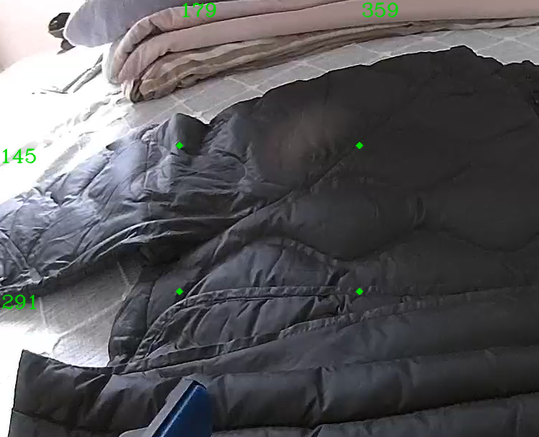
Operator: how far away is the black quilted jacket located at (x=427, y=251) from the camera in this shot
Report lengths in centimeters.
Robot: I'd estimate 23 centimeters.
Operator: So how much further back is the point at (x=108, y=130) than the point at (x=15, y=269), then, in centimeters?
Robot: Just about 21 centimeters.
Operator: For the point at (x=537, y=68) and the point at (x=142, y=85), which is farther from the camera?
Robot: The point at (x=142, y=85), by depth.
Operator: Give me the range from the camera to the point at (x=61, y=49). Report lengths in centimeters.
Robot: The camera is 108 centimeters from the point at (x=61, y=49).
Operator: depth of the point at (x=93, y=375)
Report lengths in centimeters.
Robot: The point at (x=93, y=375) sits about 16 centimeters away.
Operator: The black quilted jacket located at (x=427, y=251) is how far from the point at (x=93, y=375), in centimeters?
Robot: Just about 18 centimeters.
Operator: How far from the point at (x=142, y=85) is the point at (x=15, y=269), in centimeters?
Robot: About 32 centimeters.
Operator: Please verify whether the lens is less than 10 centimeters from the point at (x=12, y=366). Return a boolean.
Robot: False
